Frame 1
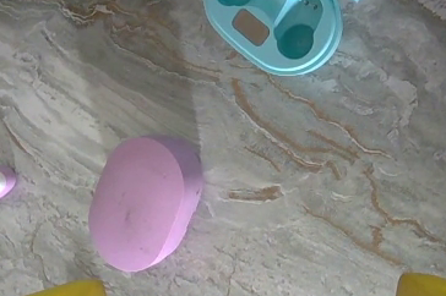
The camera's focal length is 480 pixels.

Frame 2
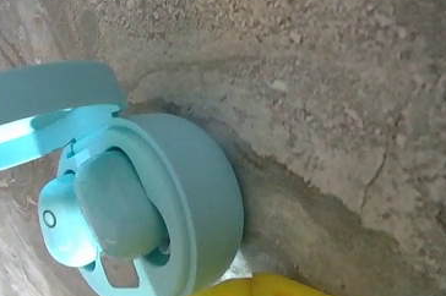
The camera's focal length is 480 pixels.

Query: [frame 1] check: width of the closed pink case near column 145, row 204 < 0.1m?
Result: Yes.
